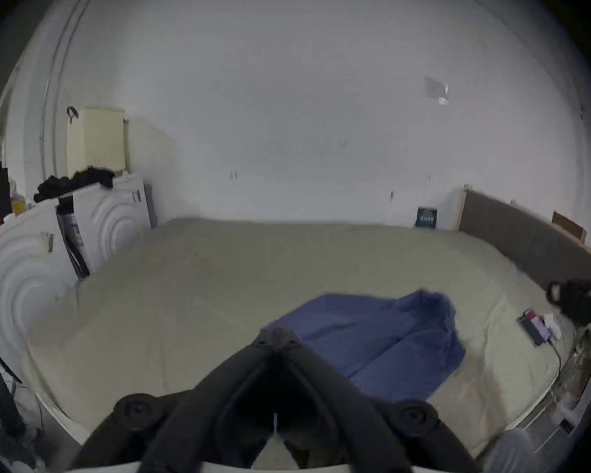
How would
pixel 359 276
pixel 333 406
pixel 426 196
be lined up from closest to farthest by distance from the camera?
pixel 333 406
pixel 359 276
pixel 426 196

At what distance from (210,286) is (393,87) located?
140.4 cm

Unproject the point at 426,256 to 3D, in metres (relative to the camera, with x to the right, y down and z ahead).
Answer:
(0.570, 0.079, 0.751)

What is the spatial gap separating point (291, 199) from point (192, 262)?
0.70m

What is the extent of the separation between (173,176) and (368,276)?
1248 millimetres

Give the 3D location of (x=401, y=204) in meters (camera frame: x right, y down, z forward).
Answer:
(0.685, -0.211, 1.180)

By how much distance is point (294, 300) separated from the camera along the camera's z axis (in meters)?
0.49

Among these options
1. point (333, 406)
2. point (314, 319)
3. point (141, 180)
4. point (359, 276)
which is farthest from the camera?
point (141, 180)

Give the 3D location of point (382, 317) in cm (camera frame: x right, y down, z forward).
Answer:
(21.5, 19.4, 43.2)

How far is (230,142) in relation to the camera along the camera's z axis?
104.5 centimetres

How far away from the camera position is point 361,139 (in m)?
1.04

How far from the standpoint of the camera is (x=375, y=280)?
0.59 metres

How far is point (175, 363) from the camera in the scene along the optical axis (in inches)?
11.21

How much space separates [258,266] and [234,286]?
5.13 inches

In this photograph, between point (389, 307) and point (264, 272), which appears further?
point (264, 272)

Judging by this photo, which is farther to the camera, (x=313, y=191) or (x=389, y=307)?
(x=313, y=191)

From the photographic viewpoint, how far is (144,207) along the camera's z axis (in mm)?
1007

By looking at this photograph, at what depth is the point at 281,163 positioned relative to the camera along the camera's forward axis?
109.5 cm

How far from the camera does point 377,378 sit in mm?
287

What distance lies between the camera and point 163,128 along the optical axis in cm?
98.2

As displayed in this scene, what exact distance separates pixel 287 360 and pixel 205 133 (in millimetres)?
1269

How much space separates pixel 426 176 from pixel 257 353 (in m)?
1.43

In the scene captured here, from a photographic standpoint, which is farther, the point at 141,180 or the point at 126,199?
the point at 141,180
